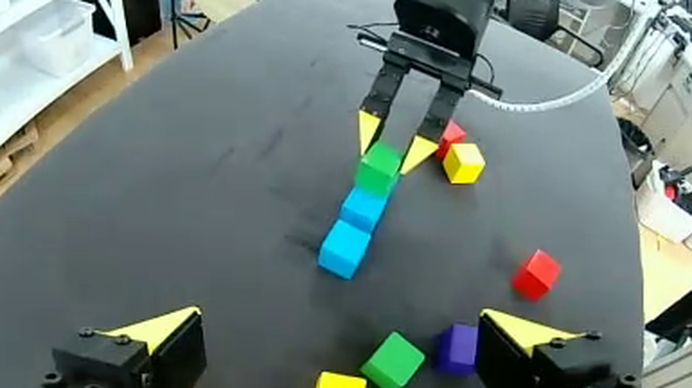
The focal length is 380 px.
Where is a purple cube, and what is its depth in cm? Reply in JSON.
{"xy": [459, 340], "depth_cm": 24.7}
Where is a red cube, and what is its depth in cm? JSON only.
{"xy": [540, 272], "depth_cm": 29.6}
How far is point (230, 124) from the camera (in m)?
0.398
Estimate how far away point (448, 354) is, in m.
0.242
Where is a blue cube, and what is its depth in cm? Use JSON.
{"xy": [344, 248], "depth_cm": 28.6}
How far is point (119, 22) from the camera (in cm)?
141.7
